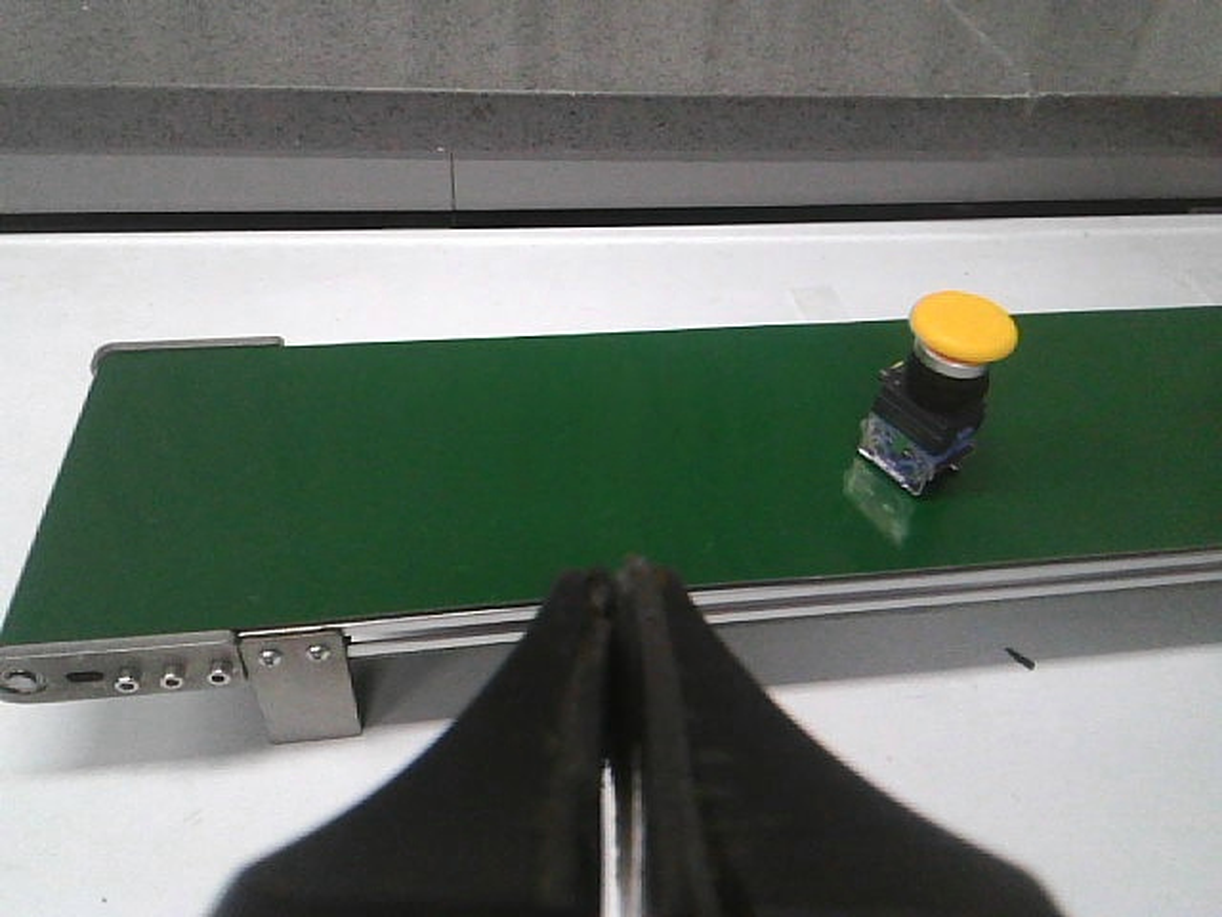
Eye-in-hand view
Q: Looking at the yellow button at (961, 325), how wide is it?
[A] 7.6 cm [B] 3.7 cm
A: [B]
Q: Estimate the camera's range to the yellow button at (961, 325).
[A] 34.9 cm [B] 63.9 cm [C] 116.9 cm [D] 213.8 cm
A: [A]
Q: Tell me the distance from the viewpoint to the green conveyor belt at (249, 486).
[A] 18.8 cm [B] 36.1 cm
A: [B]
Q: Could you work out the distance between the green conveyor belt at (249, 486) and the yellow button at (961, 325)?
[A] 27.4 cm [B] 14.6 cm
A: [A]
